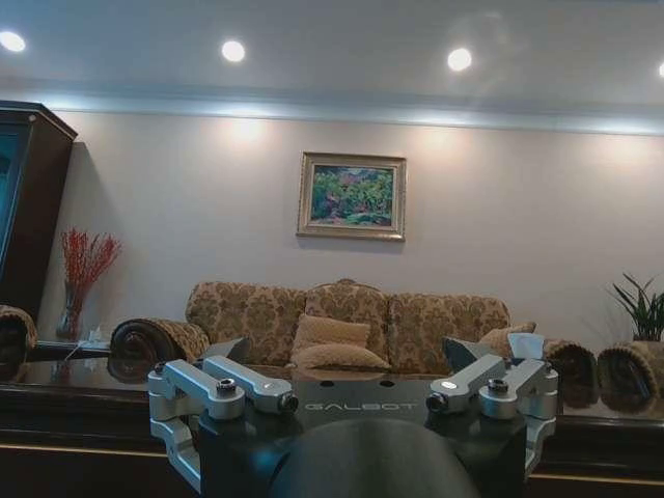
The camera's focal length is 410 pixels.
**Verify: pixel (x=544, y=237) has smaller depth from the camera than pixel (x=166, y=21).**
No

**What's the camera's distance to pixel (x=273, y=206)?**
Roughly 302 centimeters

**Pixel (x=641, y=136) — depth?**
Roughly 315 centimeters

